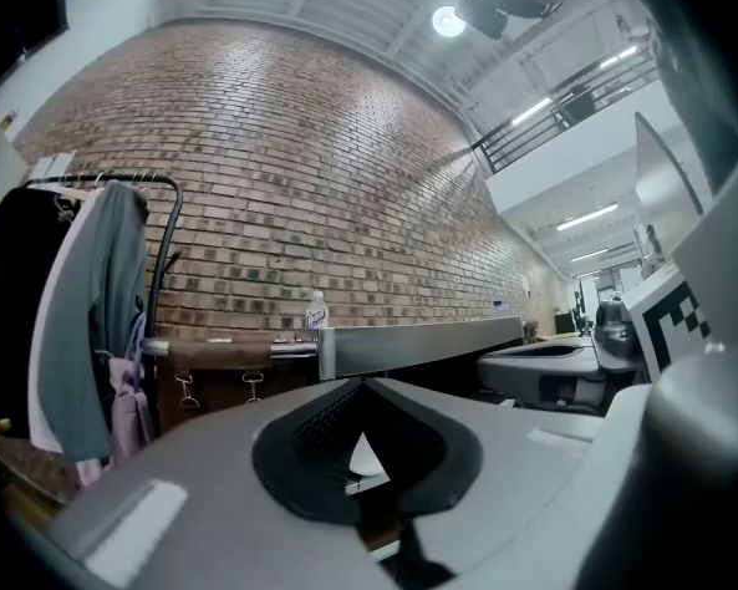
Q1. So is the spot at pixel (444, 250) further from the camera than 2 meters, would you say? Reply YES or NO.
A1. NO

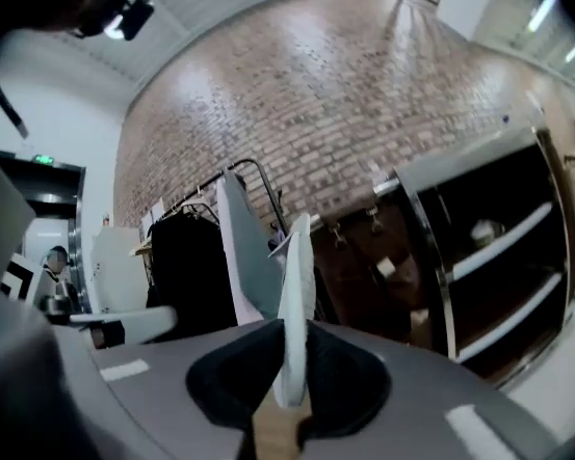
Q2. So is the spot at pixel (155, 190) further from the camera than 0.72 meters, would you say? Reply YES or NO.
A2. YES

